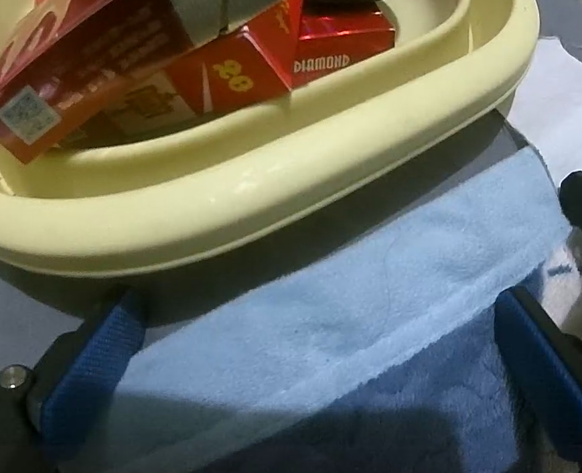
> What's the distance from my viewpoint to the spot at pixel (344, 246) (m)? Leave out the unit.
0.113
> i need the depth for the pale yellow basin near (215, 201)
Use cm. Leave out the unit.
7.8
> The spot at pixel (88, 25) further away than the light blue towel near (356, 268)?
no
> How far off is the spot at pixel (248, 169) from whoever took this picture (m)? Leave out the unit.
0.079
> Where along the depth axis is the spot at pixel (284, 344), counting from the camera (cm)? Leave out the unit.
10.2
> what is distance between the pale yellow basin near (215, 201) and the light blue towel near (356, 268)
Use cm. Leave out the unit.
4.8
